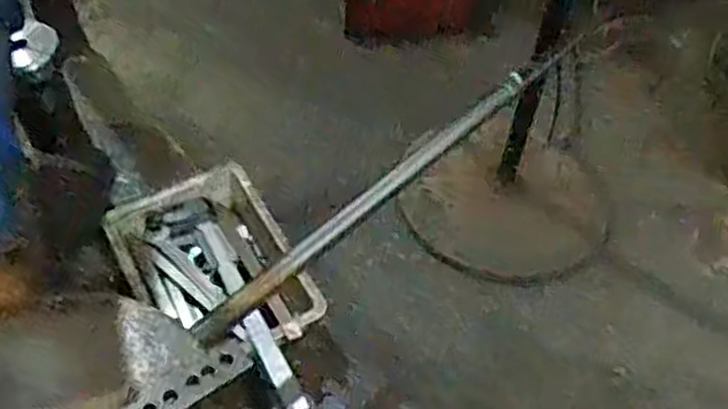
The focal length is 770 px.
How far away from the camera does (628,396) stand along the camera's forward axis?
55.16 inches

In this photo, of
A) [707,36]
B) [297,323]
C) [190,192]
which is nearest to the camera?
[297,323]

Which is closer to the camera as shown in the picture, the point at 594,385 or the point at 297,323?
the point at 297,323

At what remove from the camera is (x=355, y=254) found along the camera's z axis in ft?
5.376

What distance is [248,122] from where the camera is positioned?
6.920 ft

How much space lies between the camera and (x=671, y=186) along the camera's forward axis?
177.2 cm

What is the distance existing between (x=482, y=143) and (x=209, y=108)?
2.576 feet

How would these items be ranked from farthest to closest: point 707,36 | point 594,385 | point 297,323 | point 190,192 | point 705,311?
point 707,36 > point 705,311 > point 594,385 > point 190,192 > point 297,323

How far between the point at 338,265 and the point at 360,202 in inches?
42.09

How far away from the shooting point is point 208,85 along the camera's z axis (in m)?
2.056

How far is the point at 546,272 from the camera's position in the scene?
5.154 feet

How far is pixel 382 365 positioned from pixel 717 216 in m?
0.800

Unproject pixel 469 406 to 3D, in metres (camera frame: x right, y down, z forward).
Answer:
(0.213, 0.406, 1.546)

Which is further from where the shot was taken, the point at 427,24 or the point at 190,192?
the point at 427,24

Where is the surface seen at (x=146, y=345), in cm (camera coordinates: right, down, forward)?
(-12.9, 8.3, 45.4)

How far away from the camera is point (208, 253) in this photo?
0.641m

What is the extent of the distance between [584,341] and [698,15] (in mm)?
1061

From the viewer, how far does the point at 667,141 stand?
1.820 m

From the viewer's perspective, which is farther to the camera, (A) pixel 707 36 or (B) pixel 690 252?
(A) pixel 707 36

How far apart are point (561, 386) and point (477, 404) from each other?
0.179 metres

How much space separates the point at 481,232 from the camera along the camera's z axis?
162.8 cm

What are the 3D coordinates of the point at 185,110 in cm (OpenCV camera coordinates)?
(-46.4, -24.4, 200.0)

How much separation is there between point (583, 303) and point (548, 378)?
0.160 m
